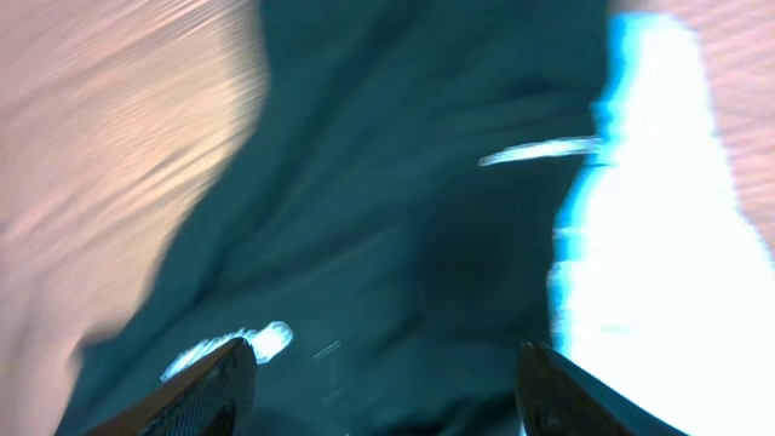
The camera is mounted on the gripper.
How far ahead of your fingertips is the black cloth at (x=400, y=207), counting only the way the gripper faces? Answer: around 19.6 centimeters
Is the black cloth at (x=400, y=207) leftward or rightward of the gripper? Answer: right
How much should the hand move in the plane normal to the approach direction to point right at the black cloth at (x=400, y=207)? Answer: right: 1.1 centimeters, down: 4.4 centimeters
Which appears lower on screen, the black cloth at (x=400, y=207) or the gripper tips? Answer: the gripper tips
